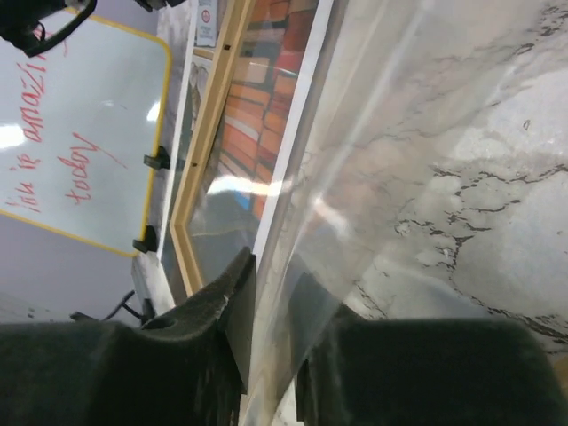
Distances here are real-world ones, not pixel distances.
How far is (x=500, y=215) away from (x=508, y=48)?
5.6cm

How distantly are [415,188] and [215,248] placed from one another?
232 millimetres

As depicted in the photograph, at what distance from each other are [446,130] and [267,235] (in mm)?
147

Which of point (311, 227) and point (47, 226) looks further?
point (47, 226)

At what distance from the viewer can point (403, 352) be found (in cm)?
3.2

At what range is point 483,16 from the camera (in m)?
0.124

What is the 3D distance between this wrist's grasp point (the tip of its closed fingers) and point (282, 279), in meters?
0.092

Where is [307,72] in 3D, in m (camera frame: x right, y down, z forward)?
(0.013, -0.087, 0.211)

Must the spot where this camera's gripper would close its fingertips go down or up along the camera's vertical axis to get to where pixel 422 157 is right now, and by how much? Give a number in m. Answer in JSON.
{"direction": "up", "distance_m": 0.044}

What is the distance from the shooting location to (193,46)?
430 millimetres

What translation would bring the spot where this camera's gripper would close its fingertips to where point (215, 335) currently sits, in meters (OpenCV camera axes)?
(-0.012, 0.010, -0.063)

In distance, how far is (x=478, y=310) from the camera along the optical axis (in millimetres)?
123

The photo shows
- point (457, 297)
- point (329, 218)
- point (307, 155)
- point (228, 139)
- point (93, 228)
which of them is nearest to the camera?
point (457, 297)

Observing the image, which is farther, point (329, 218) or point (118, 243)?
point (118, 243)

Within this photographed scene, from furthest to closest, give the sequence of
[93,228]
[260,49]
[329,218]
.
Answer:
[93,228], [260,49], [329,218]

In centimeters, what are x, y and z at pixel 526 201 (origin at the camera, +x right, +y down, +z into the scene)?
(7.7, -0.4, 11.0)

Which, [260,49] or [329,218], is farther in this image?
[260,49]

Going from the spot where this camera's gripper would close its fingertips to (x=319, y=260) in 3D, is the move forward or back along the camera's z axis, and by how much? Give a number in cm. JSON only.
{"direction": "forward", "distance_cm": 5.4}

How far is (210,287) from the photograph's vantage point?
102 millimetres

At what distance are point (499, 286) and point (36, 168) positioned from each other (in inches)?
25.54

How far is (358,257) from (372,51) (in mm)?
102

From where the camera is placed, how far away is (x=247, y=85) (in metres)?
0.289

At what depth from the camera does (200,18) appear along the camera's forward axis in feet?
1.320

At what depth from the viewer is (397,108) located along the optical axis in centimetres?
15.7

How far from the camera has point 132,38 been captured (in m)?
0.462

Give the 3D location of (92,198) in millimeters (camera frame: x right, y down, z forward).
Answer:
(-315, -28, 561)

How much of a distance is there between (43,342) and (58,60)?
58.5 cm
